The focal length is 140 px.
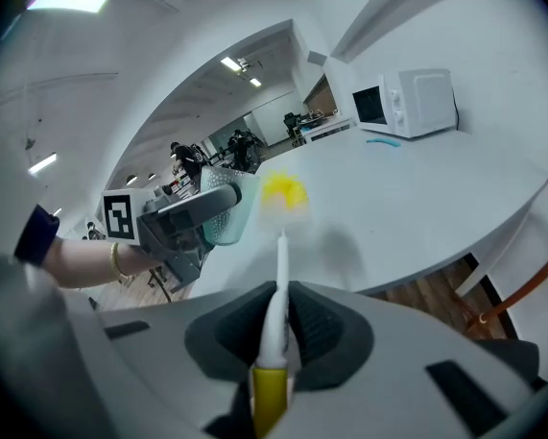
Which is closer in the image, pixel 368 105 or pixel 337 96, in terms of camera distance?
pixel 368 105

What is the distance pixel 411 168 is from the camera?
0.269m

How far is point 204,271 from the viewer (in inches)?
13.50

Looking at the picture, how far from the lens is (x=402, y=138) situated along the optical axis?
0.402 m

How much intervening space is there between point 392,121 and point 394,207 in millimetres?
447

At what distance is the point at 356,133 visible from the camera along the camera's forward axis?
27.04 inches

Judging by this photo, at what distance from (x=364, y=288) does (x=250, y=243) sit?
260 millimetres

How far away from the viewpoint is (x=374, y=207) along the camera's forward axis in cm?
24.9

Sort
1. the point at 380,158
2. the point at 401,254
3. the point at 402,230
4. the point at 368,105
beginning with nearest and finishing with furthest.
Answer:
1. the point at 401,254
2. the point at 402,230
3. the point at 380,158
4. the point at 368,105

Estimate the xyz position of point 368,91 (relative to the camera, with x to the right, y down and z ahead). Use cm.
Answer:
(40.6, -55.3, 42.3)

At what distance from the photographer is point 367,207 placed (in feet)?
0.850

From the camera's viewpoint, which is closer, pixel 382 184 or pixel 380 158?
pixel 382 184

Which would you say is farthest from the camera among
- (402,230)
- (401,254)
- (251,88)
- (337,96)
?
(251,88)

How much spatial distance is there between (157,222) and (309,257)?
0.224 m

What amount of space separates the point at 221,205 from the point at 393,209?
28.5 cm

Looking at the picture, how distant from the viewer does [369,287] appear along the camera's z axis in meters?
0.158

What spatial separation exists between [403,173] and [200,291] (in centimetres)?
55.7

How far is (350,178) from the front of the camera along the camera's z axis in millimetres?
366

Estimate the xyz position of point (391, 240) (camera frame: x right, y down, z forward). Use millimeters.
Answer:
(180, 35, 185)

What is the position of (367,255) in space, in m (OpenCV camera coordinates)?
(0.138, 0.055, 0.191)

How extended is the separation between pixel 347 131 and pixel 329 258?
96.4 centimetres

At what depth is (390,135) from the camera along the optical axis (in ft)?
1.531

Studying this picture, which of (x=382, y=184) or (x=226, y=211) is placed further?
(x=382, y=184)
